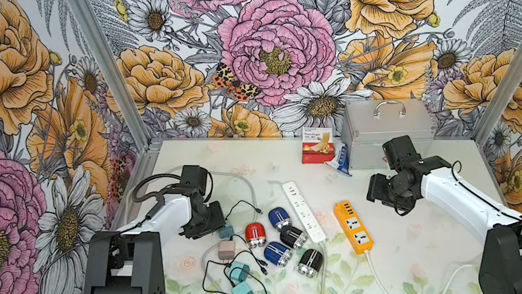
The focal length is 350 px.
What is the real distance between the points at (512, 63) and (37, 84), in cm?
124.0
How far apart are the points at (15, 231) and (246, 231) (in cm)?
51.0
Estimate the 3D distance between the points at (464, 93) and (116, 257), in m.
1.08
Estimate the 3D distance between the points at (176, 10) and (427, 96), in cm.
79.0
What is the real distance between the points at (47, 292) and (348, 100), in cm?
95.4
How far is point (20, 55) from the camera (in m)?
0.71
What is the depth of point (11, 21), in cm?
69.3
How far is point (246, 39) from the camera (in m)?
0.98
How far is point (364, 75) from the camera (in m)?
1.08
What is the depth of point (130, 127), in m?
1.19
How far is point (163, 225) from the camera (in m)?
0.58
